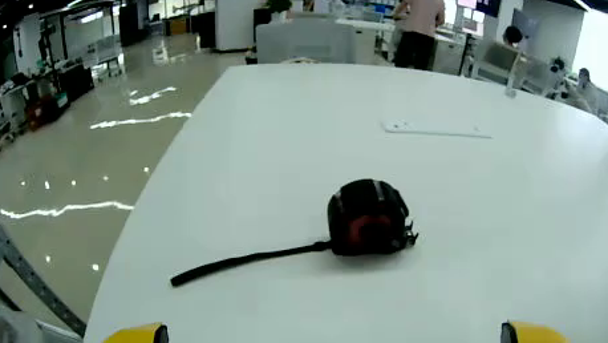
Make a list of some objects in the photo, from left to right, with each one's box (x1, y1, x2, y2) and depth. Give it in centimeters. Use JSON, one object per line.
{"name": "black tape measure", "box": [171, 179, 418, 287], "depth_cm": 28.3}
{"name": "gray office chair", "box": [256, 19, 354, 64], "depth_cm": 107.9}
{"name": "gray office chair", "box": [470, 40, 518, 85], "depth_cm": 267.7}

